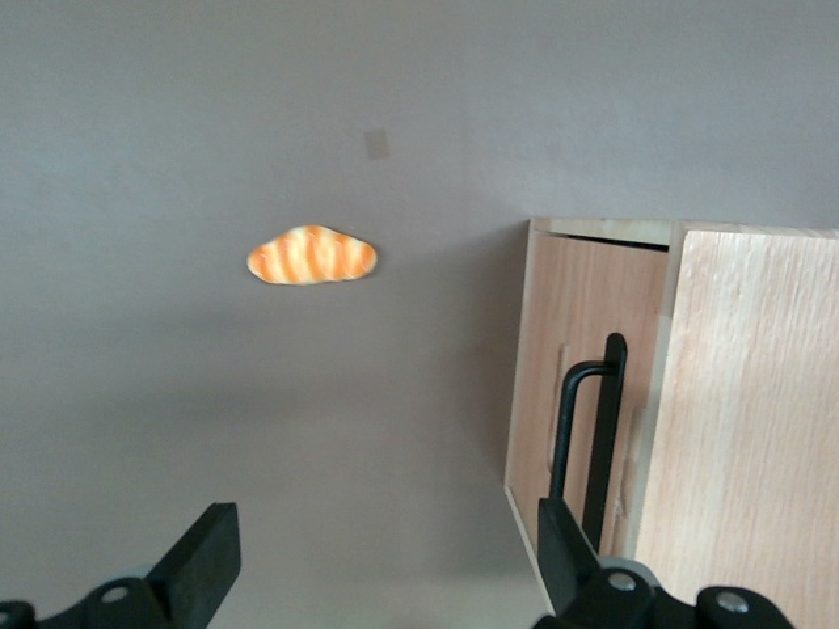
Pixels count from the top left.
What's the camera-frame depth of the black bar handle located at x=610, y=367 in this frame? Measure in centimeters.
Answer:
33.6
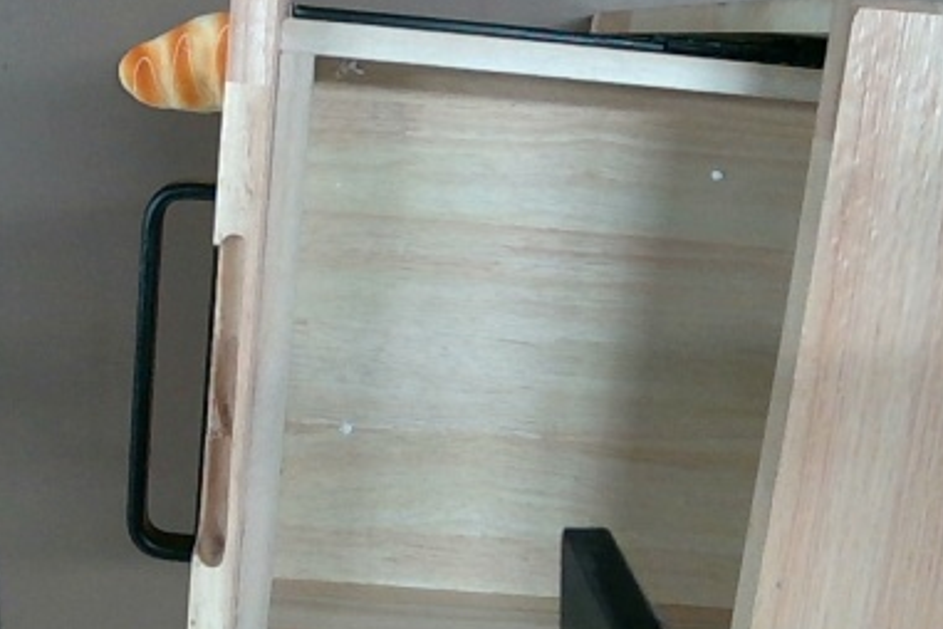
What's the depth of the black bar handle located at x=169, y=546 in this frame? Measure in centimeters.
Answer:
41.9
